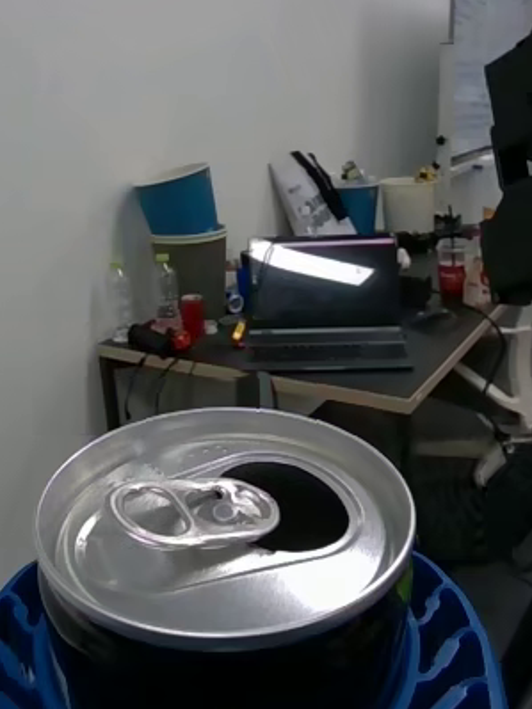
Check: the spot at pixel (404, 93) nearer than 7 ft to camera? Reply YES or NO.
=> NO
Let me know the depth of the spot at pixel (244, 137). No need to be exact.
=> Close to 7 ft.
Which one's nearer, the spot at pixel (13, 434) or the spot at pixel (470, 137)?
=> Pretty sure it's the spot at pixel (13, 434).
Depth estimate for the spot at pixel (225, 326), please. No need to be exact.
=> Looks like 6 ft.
Can you tell me which is farther away, the spot at pixel (232, 86) or the spot at pixel (292, 102)?
=> The spot at pixel (292, 102) is farther.
Tell me how far it is between the spot at pixel (244, 137) and the spot at pixel (470, 137). No need to be exact.
=> approx 5 ft
I need the actual distance from the spot at pixel (232, 86) to the spot at pixel (13, 434), not the on-screen one. No need to be exact.
=> About 4 ft.
